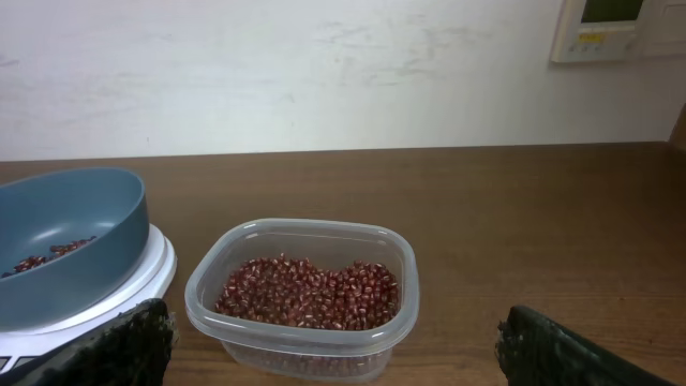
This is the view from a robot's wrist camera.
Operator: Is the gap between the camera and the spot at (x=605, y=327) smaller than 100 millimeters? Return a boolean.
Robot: false
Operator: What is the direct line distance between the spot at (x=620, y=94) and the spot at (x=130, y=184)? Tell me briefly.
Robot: Around 727 millimeters, point to point.
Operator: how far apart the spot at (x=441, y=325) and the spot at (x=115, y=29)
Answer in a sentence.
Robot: They're about 615 millimeters apart.
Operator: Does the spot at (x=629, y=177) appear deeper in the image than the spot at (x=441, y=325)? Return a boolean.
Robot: true
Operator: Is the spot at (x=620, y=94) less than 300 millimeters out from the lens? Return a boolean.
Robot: false
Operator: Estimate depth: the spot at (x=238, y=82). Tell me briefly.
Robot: Roughly 572 millimeters.
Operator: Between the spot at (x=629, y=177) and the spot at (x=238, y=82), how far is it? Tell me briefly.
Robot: approx 615 millimeters
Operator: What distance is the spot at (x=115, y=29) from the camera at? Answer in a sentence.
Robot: The camera is 533 millimeters from the spot at (x=115, y=29).
